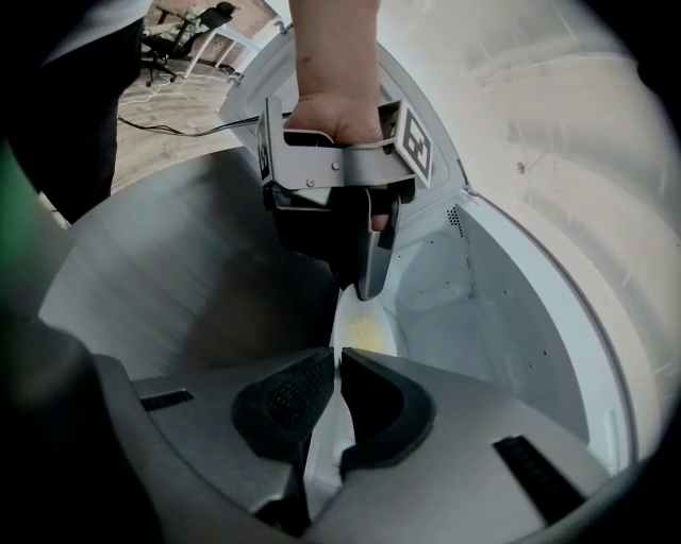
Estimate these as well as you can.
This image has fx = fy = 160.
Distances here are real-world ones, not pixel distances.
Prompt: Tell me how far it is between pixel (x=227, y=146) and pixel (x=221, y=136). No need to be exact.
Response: 3 centimetres

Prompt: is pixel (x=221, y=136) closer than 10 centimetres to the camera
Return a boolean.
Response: false

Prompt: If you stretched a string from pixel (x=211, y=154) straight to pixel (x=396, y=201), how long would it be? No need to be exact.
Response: 26 centimetres

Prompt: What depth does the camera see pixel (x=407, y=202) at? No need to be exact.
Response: 13 centimetres

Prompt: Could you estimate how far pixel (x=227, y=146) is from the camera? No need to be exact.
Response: 19 centimetres

